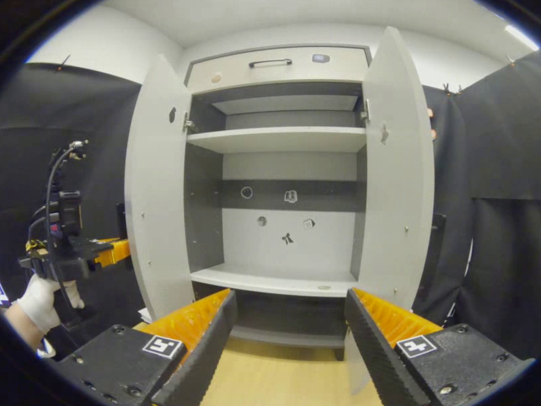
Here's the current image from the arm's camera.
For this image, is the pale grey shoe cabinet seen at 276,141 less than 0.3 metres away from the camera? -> No.
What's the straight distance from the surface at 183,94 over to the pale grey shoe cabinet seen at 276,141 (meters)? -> Approx. 0.236 metres.
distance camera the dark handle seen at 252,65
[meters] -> Approx. 0.358 metres.
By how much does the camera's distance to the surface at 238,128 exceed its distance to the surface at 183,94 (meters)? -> Approx. 0.225 metres.
